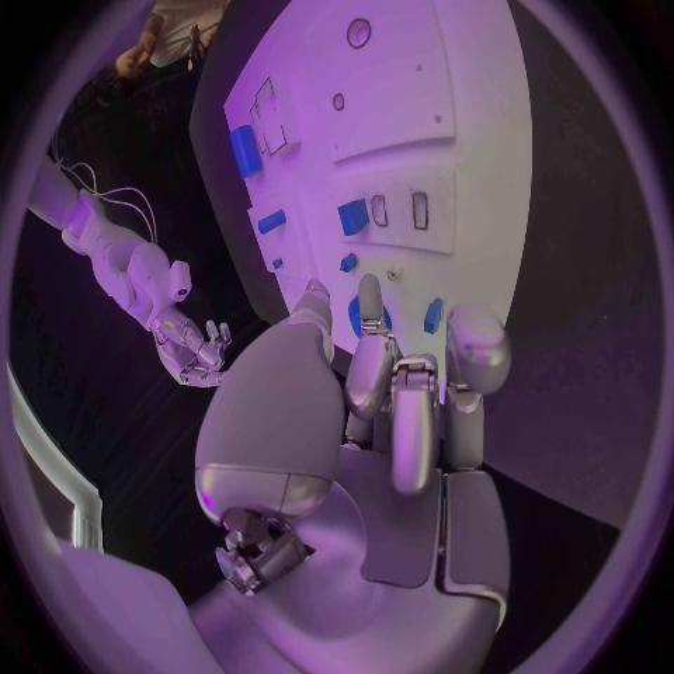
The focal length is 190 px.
In the comparison between the spot at pixel [228, 159] and the spot at pixel [381, 256], the closer to the camera is the spot at pixel [381, 256].
In the comparison between the spot at pixel [464, 278] and the spot at pixel [242, 201], the closer to the camera is the spot at pixel [464, 278].
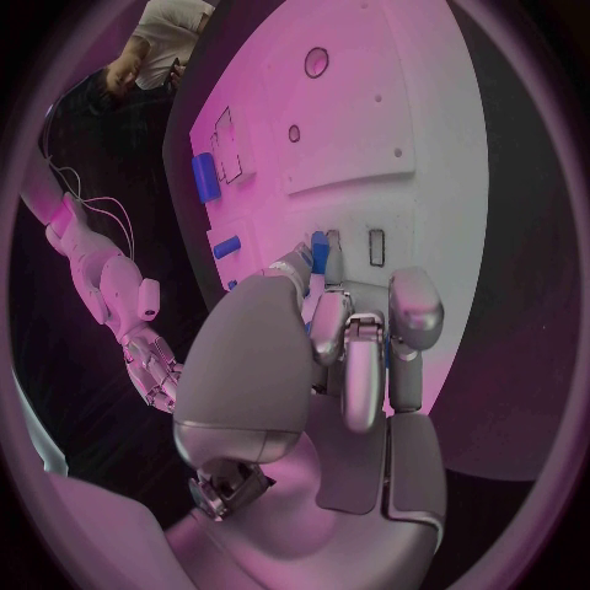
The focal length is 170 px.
In the comparison between the spot at pixel [266, 199] and the spot at pixel [332, 140], the closer to the camera is the spot at pixel [332, 140].
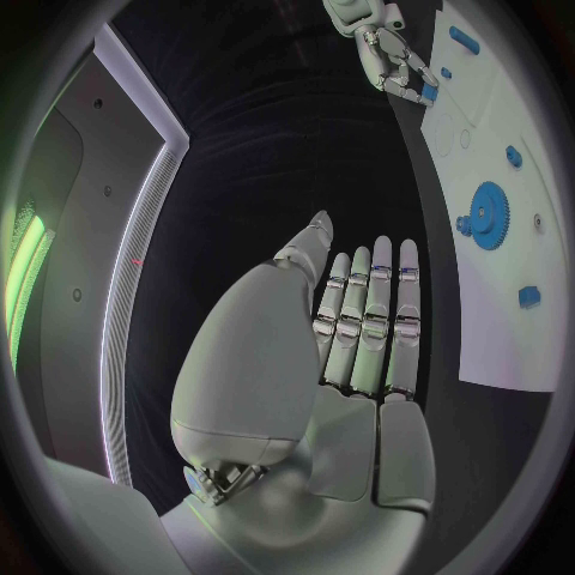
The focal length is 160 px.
In the comparison between the spot at pixel [314, 114] and the spot at pixel [222, 131], the closer to the camera is the spot at pixel [314, 114].
